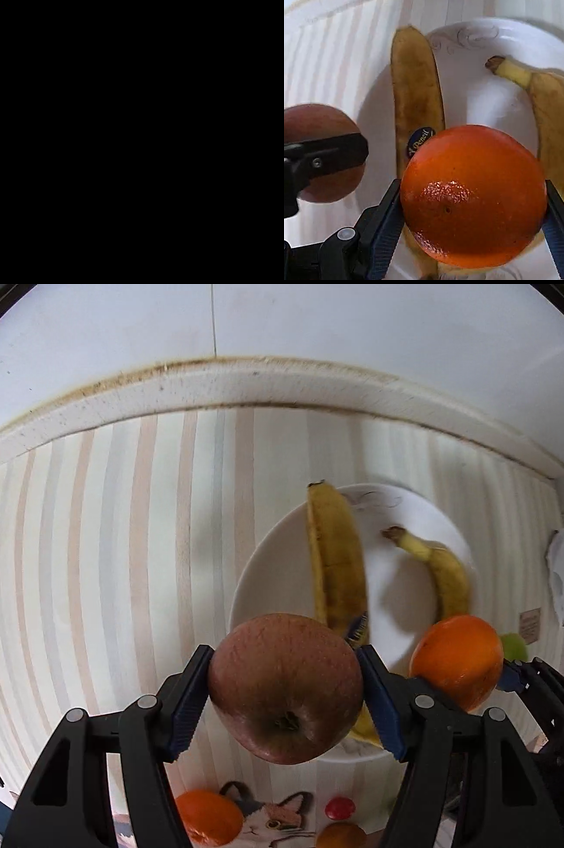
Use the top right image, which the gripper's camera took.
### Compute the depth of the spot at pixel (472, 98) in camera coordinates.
Looks like 19.1 centimeters.

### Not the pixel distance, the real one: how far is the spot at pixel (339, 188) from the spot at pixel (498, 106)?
I'd say 12.4 centimeters.

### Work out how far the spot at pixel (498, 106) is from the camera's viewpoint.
That's 18.0 centimeters.

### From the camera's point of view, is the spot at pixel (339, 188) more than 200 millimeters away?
no

